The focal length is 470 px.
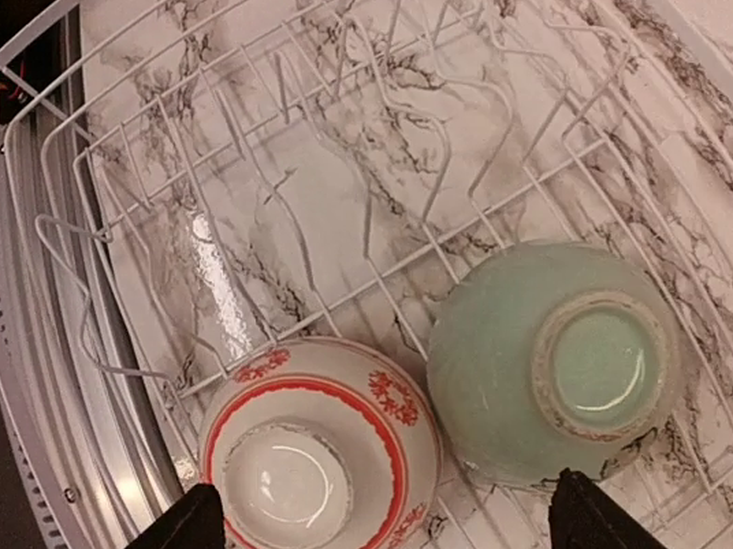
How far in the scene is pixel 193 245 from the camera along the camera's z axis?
0.864 feet

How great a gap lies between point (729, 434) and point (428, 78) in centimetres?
27.9

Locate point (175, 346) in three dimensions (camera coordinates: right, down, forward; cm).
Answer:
(-10.9, 4.1, 25.4)

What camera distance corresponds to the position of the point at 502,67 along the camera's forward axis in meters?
0.261

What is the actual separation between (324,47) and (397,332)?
0.185m

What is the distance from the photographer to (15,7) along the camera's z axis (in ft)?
0.918

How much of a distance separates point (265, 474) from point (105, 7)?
39.2 cm

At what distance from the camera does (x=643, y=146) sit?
0.242m

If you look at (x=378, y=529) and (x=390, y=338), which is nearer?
(x=378, y=529)

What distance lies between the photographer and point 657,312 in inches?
5.80

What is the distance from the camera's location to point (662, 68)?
0.816 ft

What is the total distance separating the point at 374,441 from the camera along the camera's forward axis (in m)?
0.165

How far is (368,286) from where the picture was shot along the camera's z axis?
0.246 metres

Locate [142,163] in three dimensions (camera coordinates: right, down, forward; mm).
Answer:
(-146, -72, 279)

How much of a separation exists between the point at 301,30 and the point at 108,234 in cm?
18.3

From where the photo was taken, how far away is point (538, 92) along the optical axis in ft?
0.838

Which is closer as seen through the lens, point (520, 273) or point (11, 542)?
point (520, 273)

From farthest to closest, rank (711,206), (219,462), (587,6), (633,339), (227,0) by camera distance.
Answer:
1. (227,0)
2. (587,6)
3. (711,206)
4. (219,462)
5. (633,339)

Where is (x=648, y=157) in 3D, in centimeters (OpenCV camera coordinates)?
(16.7, -7.0, 24.0)

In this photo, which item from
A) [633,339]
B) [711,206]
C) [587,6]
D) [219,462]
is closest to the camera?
[633,339]

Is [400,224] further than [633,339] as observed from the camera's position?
Yes

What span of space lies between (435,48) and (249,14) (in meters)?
0.135

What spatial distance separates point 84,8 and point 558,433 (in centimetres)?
46.9
